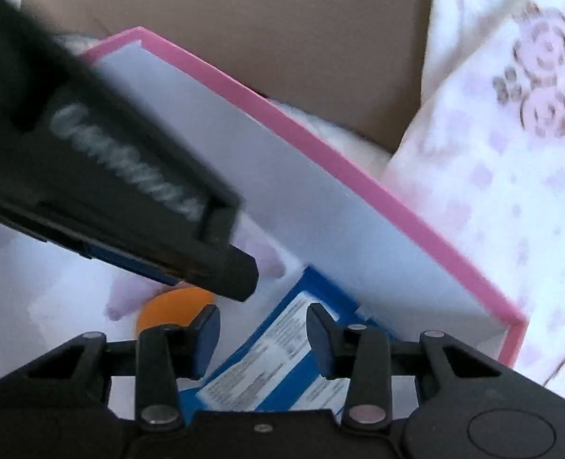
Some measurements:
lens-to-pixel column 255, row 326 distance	0.199 metres
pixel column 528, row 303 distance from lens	0.164 metres
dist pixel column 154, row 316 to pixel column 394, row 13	0.250 metres
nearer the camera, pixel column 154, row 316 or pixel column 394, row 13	Pixel column 154, row 316
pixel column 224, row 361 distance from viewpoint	0.182 metres
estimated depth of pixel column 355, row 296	0.209 metres
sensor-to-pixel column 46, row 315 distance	0.184 metres
